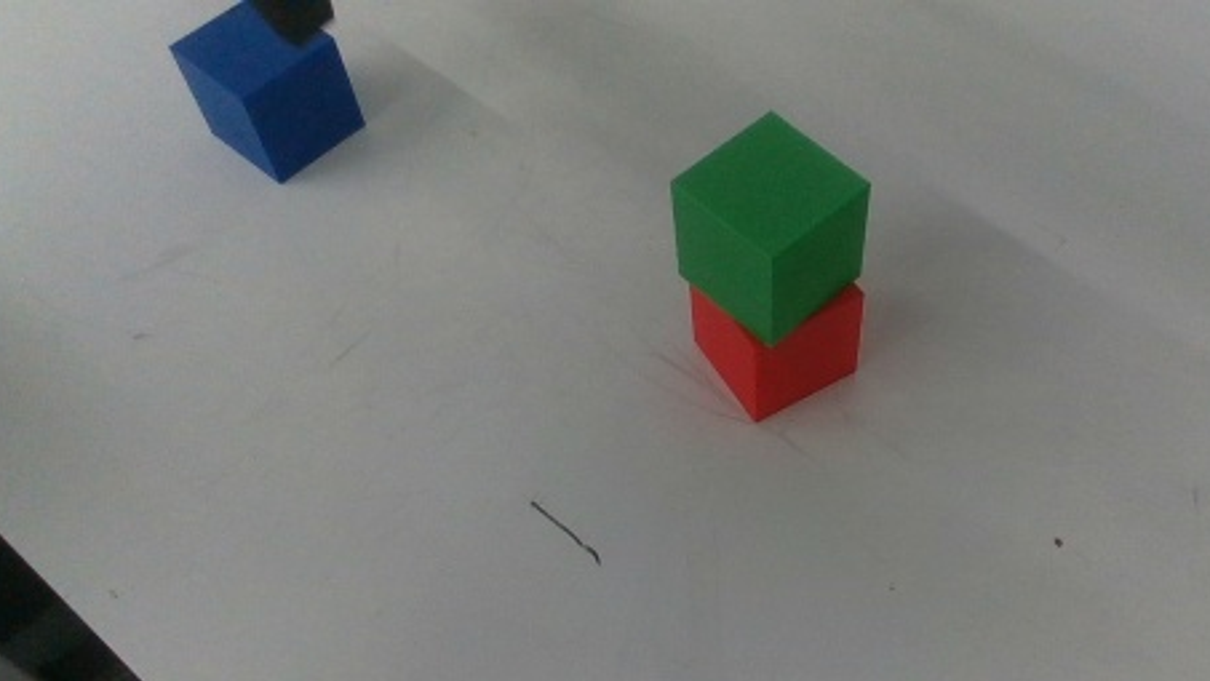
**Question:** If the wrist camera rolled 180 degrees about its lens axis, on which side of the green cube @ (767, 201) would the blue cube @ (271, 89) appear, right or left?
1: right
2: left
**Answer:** 1

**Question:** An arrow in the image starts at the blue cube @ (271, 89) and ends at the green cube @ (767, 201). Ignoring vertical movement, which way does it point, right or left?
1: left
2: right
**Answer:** 2

